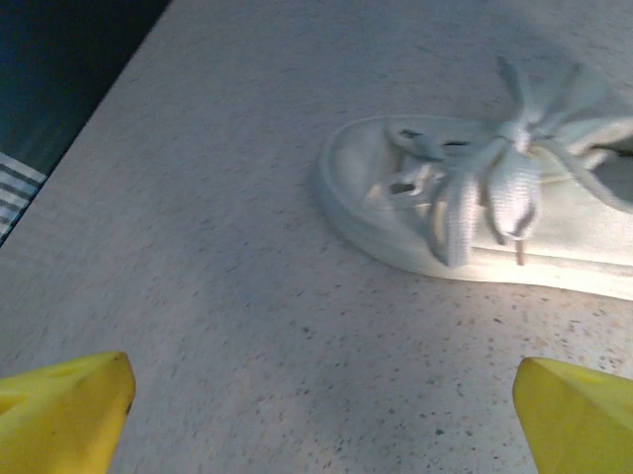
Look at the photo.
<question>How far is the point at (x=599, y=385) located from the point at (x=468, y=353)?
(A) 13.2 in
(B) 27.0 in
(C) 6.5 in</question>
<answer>(C)</answer>
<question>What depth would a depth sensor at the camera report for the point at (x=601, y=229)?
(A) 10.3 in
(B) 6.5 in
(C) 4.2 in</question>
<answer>(B)</answer>
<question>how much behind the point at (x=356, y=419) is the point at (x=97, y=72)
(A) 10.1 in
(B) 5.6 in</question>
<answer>(A)</answer>
